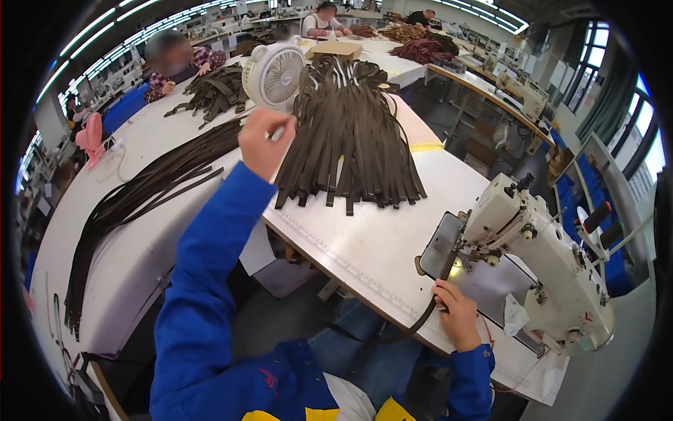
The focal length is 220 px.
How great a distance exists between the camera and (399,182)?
49.2 centimetres

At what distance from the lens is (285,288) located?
0.954 meters

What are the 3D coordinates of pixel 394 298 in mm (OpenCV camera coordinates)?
(95, 148, 379)

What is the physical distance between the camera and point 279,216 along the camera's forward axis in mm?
447

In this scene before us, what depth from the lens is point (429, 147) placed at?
607 mm

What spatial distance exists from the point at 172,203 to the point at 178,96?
84.5 cm

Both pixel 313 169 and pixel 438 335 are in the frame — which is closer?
pixel 438 335

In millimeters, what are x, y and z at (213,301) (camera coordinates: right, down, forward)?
(-179, 112, 240)

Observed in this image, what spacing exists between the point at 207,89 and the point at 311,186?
758 mm

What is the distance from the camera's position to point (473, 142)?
5.938ft

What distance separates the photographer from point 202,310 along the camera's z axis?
0.692 ft

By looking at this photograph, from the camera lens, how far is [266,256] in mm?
662

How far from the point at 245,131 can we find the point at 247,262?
0.509m

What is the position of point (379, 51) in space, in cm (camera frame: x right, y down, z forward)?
(27.4, -133.3, 129.9)

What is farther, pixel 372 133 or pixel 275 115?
pixel 372 133

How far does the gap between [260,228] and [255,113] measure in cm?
51.6

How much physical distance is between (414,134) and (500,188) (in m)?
0.435

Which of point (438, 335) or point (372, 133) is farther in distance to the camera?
point (372, 133)

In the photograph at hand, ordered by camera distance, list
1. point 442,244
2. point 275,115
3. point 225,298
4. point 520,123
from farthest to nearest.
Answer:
point 520,123 → point 442,244 → point 225,298 → point 275,115

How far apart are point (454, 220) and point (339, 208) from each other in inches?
11.26

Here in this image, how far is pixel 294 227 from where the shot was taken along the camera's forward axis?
440 millimetres

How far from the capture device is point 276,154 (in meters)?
0.278

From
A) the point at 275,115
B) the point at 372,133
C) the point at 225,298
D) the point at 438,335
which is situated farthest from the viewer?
the point at 372,133
